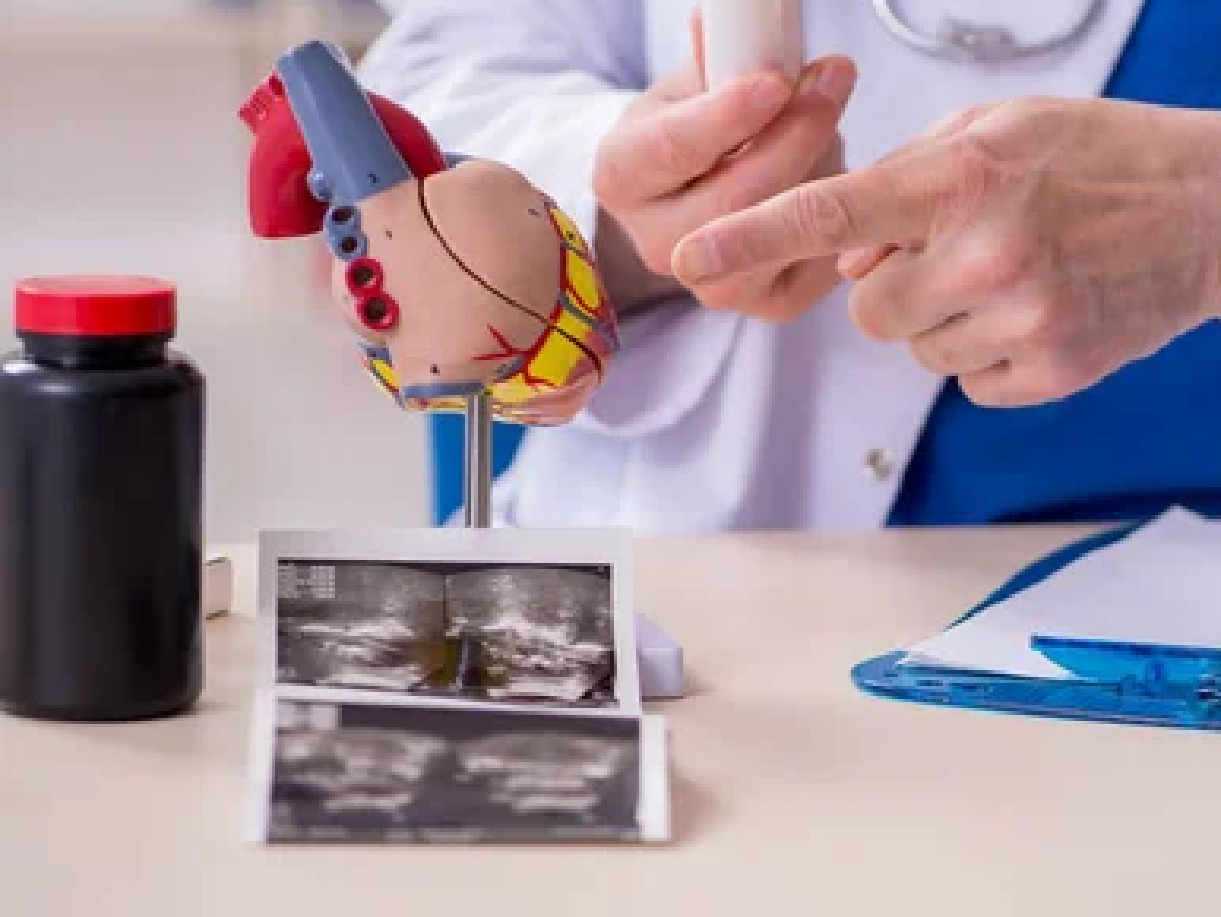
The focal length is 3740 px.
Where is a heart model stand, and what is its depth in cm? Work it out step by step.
Position in the image: (441, 273)
Opposite edges: (283, 58), (681, 690)
Span in the image = √((681 − 283)² + (690 − 58)²) = 747 px
Real span ≈ 19.7 cm
Distance = focal length × real span / span in the image = 3740 × 19.7 / 747 = 98.6 cm
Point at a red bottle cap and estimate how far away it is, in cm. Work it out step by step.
Position in the image: (96, 308)
Opposite edges: (14, 305), (175, 308)
Span in the image = √((175 − 14)² + (308 − 305)²) = 161 px
Real span ≈ 4.1 cm
Distance = focal length × real span / span in the image = 3740 × 4.1 / 161 = 95.2 cm
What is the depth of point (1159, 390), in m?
1.358
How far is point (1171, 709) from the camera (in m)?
1.019
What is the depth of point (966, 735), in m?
0.998
